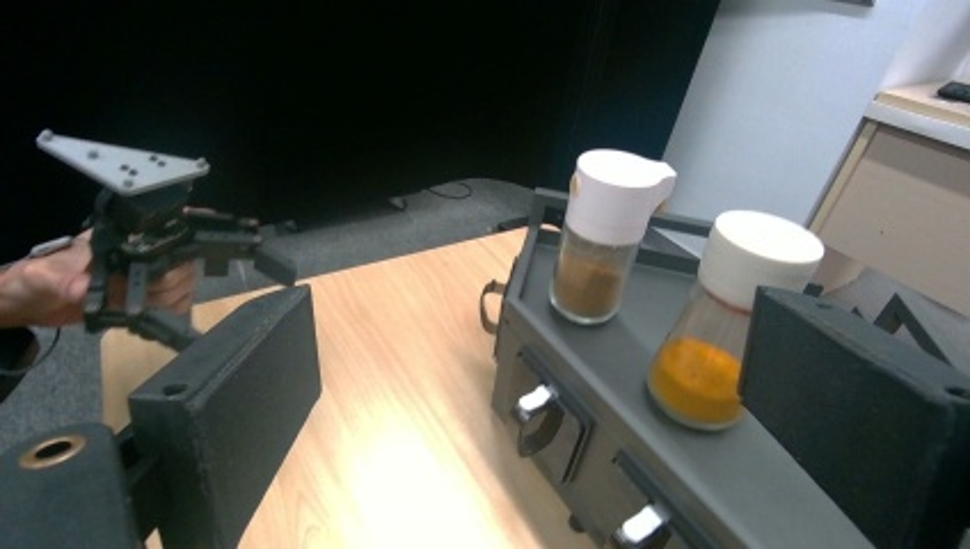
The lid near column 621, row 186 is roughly 2 inches across.
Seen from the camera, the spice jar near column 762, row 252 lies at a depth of 10 inches.
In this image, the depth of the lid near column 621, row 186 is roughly 13 inches.
